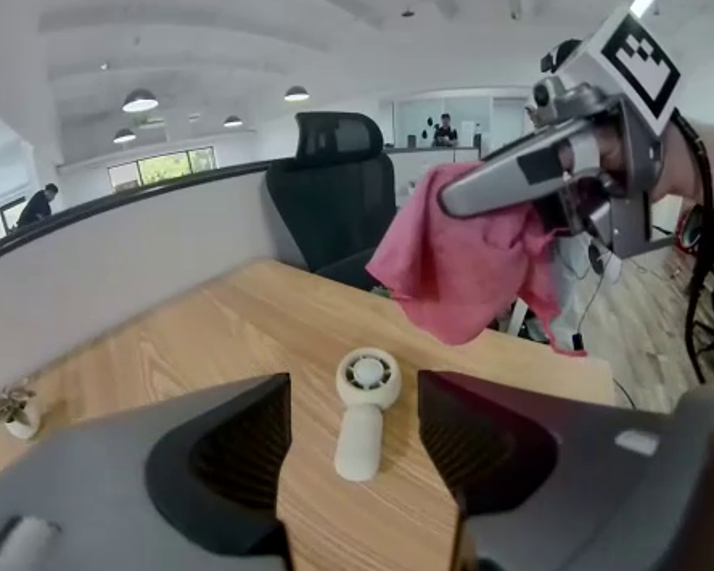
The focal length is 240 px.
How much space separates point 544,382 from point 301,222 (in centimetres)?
67.4

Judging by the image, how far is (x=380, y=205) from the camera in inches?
34.79

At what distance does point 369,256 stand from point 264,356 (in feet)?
1.907

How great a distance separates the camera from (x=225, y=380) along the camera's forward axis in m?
0.315

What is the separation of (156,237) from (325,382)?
0.488 meters

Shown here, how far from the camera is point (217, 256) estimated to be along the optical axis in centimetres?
58.6

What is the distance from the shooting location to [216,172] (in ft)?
1.773

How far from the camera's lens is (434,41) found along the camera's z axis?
308.1 cm

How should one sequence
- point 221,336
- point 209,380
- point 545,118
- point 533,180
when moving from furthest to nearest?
point 221,336 → point 209,380 → point 545,118 → point 533,180

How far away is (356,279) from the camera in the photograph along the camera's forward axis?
2.726ft

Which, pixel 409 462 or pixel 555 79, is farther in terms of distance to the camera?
pixel 409 462

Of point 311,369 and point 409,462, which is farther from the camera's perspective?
point 311,369

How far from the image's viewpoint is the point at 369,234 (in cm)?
86.5

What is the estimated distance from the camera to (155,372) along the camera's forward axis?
318 millimetres

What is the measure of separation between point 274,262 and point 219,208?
8.02 inches

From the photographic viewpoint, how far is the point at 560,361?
0.283 m

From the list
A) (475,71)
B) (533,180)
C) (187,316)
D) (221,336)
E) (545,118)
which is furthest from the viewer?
(475,71)

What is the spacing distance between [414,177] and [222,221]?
46.77 inches

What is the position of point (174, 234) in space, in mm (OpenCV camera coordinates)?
(-427, -112, 480)

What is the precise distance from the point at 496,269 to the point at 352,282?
0.686 meters

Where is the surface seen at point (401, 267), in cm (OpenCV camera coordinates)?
(2.7, -1.1, 14.5)

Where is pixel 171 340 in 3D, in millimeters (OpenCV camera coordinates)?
(-341, 108, 385)

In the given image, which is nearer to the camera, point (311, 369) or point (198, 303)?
point (311, 369)
